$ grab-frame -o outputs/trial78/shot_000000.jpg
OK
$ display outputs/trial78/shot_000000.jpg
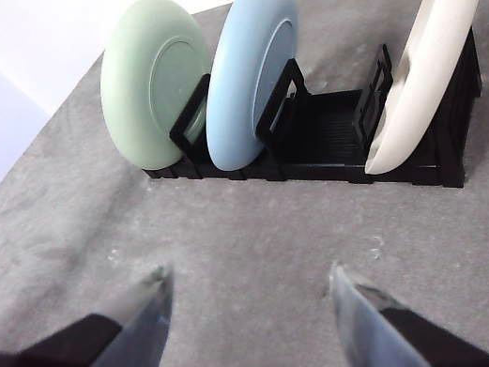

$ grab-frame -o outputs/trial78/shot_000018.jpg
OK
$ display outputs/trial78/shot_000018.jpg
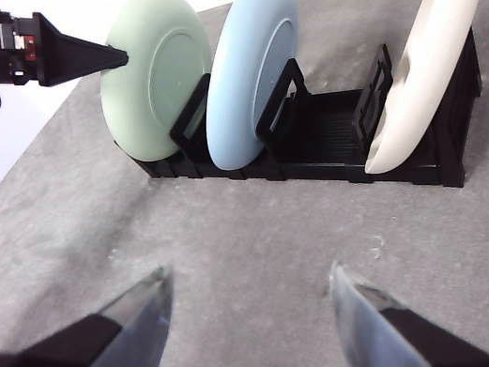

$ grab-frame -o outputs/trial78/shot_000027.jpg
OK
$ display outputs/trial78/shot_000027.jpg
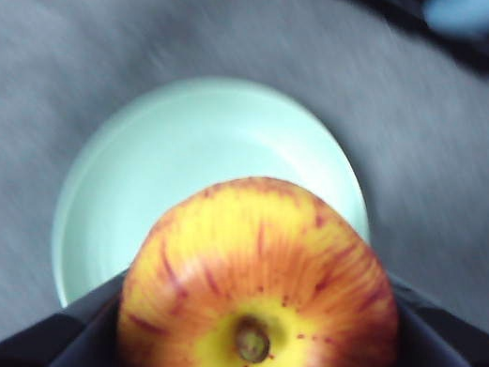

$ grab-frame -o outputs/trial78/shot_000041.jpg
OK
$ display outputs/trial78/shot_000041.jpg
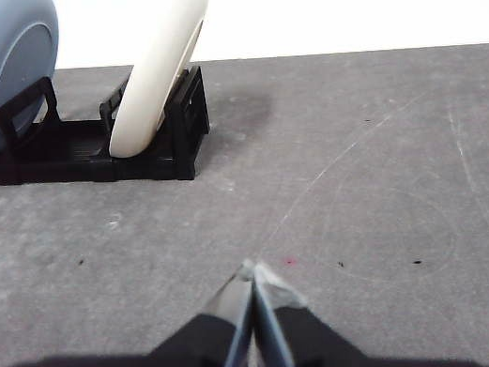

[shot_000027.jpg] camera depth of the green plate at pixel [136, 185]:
30.0 centimetres
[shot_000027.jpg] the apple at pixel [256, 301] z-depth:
8.5 centimetres
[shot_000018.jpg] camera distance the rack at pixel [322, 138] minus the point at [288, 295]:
8.8 centimetres
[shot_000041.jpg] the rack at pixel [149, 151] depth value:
41.5 centimetres
